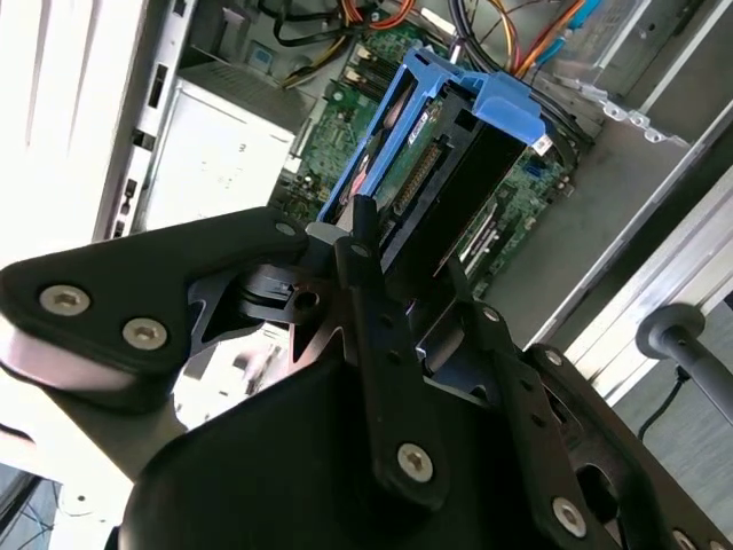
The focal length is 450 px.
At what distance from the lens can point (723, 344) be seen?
165.3cm

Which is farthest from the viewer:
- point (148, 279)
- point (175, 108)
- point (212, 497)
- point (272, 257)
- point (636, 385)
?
point (636, 385)

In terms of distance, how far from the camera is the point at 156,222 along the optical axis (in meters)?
0.326

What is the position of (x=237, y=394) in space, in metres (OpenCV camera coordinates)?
(-0.170, 0.163, 0.602)

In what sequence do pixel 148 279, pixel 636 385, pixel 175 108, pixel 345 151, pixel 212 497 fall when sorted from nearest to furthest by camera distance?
pixel 212 497 → pixel 148 279 → pixel 175 108 → pixel 345 151 → pixel 636 385

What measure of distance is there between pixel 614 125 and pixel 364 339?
43.2cm

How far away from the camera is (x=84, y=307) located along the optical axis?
0.217 feet

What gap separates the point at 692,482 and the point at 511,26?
2.470 meters

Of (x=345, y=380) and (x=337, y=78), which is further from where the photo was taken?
(x=337, y=78)

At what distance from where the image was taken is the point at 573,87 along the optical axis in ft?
1.099

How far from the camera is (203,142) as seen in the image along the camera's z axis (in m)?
0.297

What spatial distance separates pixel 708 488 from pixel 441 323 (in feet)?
8.708

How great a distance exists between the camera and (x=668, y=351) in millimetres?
543

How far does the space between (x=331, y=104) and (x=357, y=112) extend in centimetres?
2.5

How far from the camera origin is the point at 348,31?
0.377 metres

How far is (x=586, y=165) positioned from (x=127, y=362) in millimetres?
457

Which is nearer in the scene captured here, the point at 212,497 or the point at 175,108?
the point at 212,497

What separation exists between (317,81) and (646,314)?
0.469m

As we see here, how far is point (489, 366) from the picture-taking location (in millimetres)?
99

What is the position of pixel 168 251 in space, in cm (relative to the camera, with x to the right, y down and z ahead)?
(-3.6, -0.4, 8.4)

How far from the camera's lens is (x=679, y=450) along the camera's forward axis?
1.930m

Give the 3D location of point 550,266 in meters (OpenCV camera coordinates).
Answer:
(0.172, -0.006, 0.419)

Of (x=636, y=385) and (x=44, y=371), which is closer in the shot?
(x=44, y=371)
